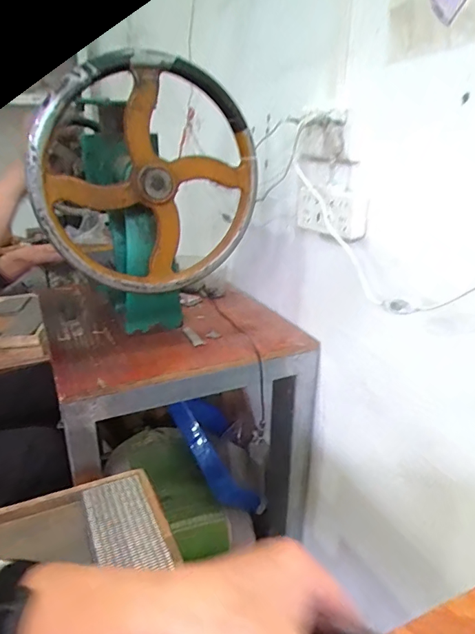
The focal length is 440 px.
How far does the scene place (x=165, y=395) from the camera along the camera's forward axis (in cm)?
78.3

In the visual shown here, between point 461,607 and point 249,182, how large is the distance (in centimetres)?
68.6

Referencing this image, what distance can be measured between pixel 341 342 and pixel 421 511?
0.32m

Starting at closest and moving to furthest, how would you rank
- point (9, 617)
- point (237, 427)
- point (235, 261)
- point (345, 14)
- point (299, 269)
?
point (9, 617)
point (345, 14)
point (299, 269)
point (235, 261)
point (237, 427)

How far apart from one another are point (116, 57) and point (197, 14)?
0.50m

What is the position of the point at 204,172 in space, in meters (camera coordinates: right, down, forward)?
(-0.058, -0.250, 0.772)

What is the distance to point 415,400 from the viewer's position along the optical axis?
0.72 m

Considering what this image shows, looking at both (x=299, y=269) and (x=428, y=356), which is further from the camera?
(x=299, y=269)

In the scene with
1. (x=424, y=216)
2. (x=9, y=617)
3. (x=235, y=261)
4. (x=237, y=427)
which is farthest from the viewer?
(x=237, y=427)

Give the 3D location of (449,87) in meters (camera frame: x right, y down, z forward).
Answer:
(0.271, -0.293, 0.568)

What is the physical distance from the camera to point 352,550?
2.941ft

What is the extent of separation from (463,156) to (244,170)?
383 millimetres

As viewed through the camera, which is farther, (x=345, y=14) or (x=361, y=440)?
(x=361, y=440)

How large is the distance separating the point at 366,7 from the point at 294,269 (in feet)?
1.63

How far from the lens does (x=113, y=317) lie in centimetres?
101.4

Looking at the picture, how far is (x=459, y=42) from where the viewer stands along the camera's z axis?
0.55 metres

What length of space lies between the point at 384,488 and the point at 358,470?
0.07m

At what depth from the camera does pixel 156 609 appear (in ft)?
0.70

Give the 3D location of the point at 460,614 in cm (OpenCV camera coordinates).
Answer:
(18.7, 25.0, 37.4)

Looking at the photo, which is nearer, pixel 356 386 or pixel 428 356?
pixel 428 356

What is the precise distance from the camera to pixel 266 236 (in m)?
1.07

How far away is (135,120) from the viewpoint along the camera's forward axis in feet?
2.35

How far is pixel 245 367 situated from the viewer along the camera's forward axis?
2.767 ft
